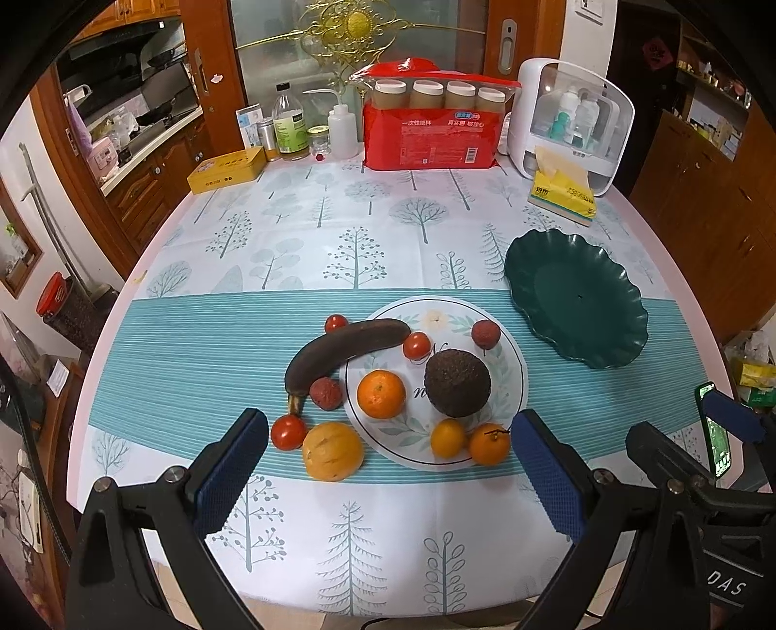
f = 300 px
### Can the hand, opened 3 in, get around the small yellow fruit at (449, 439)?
yes

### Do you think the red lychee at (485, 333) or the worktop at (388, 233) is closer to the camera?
the red lychee

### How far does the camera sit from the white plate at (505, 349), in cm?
about 31.9 cm

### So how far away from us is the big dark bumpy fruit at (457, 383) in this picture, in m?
about 0.243 m

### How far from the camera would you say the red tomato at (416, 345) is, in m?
about 0.298 m

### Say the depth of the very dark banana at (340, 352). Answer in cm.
about 28.8 cm

